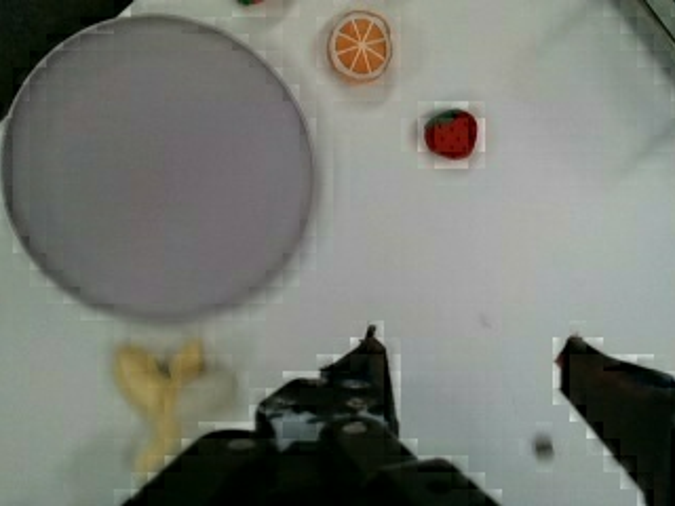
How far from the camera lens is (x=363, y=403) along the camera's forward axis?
12.1cm

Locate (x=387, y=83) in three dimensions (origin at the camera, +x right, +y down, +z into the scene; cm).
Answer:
(4.2, -14.3, 54.6)

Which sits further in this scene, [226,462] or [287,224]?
[287,224]

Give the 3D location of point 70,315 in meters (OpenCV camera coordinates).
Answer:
(-0.225, 0.052, 0.554)

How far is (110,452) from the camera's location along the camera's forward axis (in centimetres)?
55.0

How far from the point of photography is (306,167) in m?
0.539

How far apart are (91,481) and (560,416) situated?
0.392 metres

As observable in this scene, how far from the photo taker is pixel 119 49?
19.80 inches

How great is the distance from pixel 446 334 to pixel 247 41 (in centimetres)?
29.8

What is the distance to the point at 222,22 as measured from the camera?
55.1 centimetres

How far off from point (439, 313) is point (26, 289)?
0.349m

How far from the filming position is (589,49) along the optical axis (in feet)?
1.773

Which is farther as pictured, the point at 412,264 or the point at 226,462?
the point at 412,264

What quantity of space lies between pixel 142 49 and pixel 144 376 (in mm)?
264

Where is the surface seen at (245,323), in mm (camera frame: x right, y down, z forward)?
(-77, 60, 549)

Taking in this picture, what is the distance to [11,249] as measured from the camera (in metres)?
0.557

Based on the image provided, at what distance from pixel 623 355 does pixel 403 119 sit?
26.7cm

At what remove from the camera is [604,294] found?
0.536 m

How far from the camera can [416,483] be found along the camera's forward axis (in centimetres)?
8.4

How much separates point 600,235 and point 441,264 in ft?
0.438
